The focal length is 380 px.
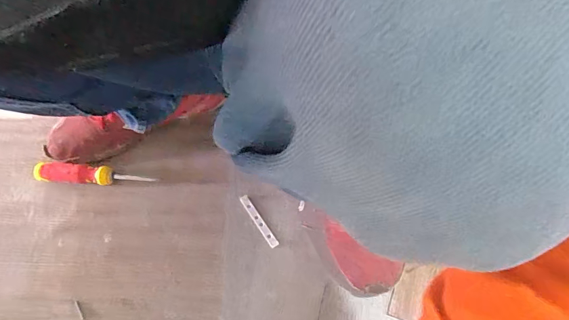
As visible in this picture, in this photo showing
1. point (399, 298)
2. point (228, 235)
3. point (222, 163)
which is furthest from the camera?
point (222, 163)

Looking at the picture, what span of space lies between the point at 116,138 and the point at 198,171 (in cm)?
13.0

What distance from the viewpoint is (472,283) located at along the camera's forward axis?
0.674 ft

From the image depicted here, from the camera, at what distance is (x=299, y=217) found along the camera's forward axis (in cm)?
51.3

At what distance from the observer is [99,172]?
0.529 m

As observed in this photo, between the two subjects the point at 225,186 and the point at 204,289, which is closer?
the point at 204,289

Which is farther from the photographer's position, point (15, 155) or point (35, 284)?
point (15, 155)

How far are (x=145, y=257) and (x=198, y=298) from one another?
0.090 meters

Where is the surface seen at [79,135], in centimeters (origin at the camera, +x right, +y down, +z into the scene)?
(-29.2, -3.5, 54.0)

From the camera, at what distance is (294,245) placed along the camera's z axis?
1.617 feet

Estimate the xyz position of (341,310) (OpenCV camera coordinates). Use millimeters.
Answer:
(67, 176, 444)

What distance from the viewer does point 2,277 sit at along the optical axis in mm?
473

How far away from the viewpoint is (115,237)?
1.626 ft

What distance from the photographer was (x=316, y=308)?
1.468 feet

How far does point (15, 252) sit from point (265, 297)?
0.331 metres

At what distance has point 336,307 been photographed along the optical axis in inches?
17.56

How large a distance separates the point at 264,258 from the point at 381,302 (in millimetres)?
150

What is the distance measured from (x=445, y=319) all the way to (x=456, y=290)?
0.017 metres

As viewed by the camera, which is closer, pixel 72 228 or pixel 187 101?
pixel 72 228

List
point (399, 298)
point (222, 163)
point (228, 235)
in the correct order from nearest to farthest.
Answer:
point (399, 298), point (228, 235), point (222, 163)

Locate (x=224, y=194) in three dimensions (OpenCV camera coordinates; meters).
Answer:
(-0.084, 0.049, 0.531)

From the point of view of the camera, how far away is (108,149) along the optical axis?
547mm

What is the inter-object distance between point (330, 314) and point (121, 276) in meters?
0.260
